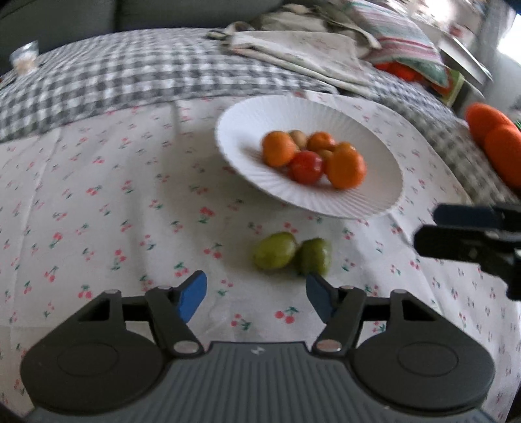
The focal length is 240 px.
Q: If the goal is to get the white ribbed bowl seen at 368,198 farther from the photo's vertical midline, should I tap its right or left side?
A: left
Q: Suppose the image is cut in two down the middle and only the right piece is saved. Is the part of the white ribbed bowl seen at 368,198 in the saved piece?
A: yes
